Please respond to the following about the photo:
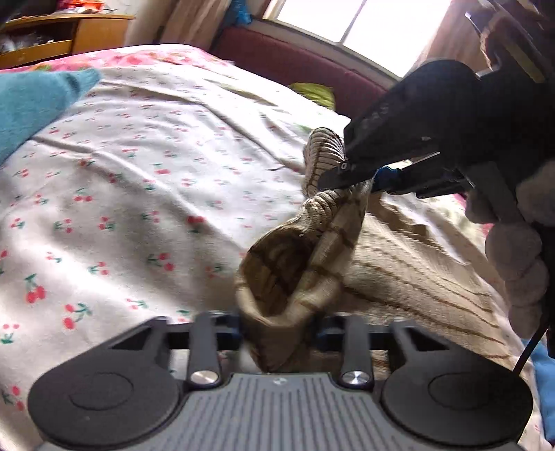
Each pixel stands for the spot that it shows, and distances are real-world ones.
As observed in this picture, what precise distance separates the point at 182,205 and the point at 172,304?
79mm

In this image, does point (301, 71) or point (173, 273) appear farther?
point (301, 71)

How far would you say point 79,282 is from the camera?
11.0 centimetres

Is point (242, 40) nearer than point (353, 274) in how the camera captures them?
No

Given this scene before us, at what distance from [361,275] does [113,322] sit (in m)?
0.175

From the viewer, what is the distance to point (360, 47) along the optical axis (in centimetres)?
172.2

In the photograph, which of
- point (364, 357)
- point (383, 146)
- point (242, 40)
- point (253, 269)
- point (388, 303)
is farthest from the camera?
point (242, 40)

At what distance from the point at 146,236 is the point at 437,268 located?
13.24 inches

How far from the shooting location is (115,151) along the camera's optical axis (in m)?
0.189

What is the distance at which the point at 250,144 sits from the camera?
0.338 meters

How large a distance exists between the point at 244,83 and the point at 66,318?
2.769 feet

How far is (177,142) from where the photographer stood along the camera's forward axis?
0.240 m

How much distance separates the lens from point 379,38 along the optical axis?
1632 millimetres

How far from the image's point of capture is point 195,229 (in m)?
0.181

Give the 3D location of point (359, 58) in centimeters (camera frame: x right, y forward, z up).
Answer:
(66.8, 168.6, 151.8)

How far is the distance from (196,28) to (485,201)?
2.302 meters

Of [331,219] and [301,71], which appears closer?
[331,219]

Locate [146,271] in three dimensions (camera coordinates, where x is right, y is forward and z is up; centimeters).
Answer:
(-8.4, 14.7, -1.9)

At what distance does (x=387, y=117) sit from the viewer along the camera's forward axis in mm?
101

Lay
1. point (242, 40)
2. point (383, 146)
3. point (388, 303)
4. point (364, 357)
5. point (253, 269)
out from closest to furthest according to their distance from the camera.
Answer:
point (364, 357) < point (383, 146) < point (253, 269) < point (388, 303) < point (242, 40)

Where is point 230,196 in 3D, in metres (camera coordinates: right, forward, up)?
(-0.046, 0.236, 0.041)

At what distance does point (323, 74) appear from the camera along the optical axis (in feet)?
5.559

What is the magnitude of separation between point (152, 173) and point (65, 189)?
77 mm
